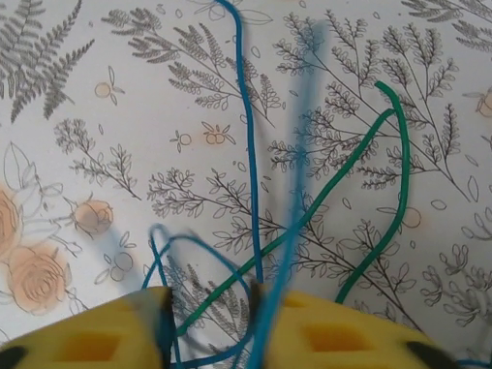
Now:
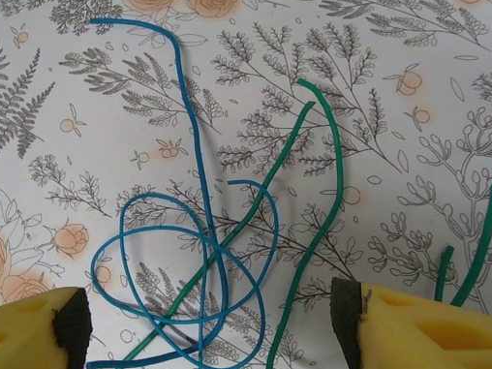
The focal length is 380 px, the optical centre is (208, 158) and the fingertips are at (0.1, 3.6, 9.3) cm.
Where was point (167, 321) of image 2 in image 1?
[190, 323]
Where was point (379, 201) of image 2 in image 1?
[441, 229]
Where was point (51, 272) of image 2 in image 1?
[67, 250]
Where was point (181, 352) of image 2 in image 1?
[202, 360]
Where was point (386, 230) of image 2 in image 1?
[445, 262]
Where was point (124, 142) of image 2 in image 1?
[165, 119]
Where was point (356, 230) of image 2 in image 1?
[412, 256]
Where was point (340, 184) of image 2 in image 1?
[402, 204]
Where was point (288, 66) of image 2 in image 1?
[358, 64]
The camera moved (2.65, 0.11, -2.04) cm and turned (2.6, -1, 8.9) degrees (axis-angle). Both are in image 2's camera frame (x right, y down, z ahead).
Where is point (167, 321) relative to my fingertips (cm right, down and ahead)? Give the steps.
In image 1: (190, 323)
Lens distortion: small
With the camera's turn undone = (190, 323) rotated by (-2.6, 1, -8.9) degrees = (224, 344)
Disparity in x = 224 − 167 = 57 px
Pixels from centre = 224 − 208 = 16 px
Depth = (focal length × move right − pixels from centre × move ahead) / disparity = (380 × 2.65 − 16 × (-2.04)) / 57 = (1007 − (-32.64)) / 57 = 1039.64 / 57 = 18.2 cm
Right of the camera = (x − centre x) × depth / focal length = (167 − 208) × 18.2 / 380 = -2.0 cm
Down from the camera = (y − centre y) × depth / focal length = (321 − 158) × 18.2 / 380 = 7.8 cm
Offset = (right, down, depth) − fingertips = (-2.0, 7.8, 18.2) − (0.1, 3.6, 9.3) = (-2.1, 4.2, 8.9) cm
Between the fingers? no
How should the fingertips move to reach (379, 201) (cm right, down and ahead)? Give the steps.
In image 1: (441, 229)
Lens distortion: small
With the camera's turn undone = (441, 229) rotated by (-2.6, 1, -8.9) degrees = (462, 210)
Disparity in x = 462 − 379 = 83 px
Pixels from centre = 462 − 208 = 254 px
Depth = (focal length × move right − pixels from centre × move ahead) / disparity = (380 × 2.65 − 254 × (-2.04)) / 83 = (1007 − (-518.16)) / 83 = 1525.16 / 83 = 18.4 cm
Right of the camera = (x − centre x) × depth / focal length = (379 − 208) × 18.4 / 380 = 8.3 cm
Down from the camera = (y − centre y) × depth / focal length = (201 − 158) × 18.4 / 380 = 2.1 cm
Offset = (right, down, depth) − fingertips = (8.3, 2.1, 18.4) − (0.1, 3.6, 9.3) = (8.2, -1.5, 9.1) cm
Between the fingers? no
